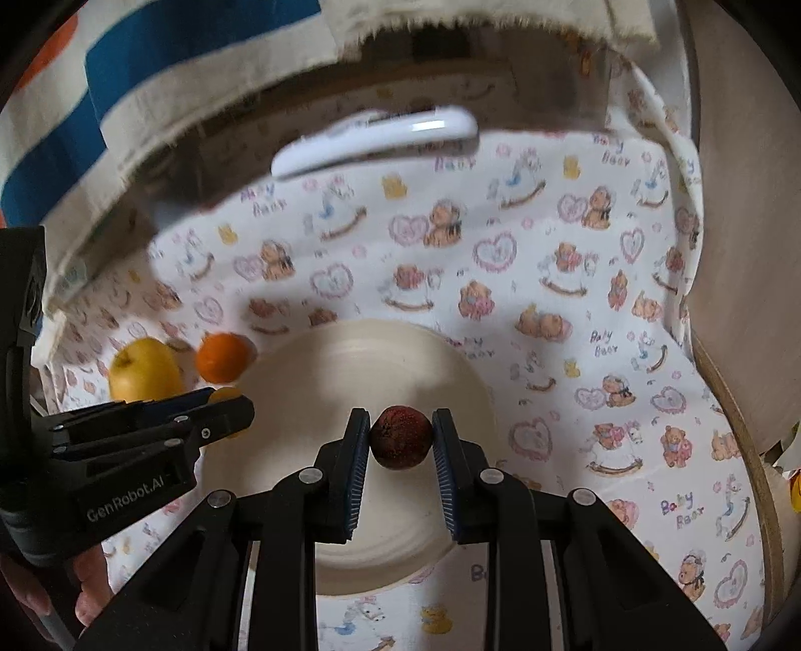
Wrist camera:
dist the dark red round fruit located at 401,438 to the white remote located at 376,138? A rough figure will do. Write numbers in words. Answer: Seventeen centimetres.
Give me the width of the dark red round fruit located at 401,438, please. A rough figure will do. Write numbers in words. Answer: Two centimetres.
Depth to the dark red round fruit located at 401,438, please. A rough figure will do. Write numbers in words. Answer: Eleven centimetres.
